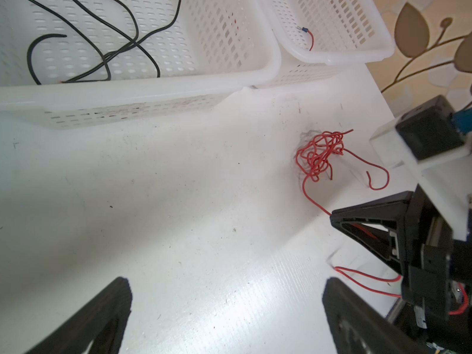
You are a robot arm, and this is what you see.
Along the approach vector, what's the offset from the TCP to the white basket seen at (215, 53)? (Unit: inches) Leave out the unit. 10
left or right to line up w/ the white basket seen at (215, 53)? left
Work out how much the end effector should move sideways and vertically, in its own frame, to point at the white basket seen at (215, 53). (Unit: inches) left by 1, up by 4
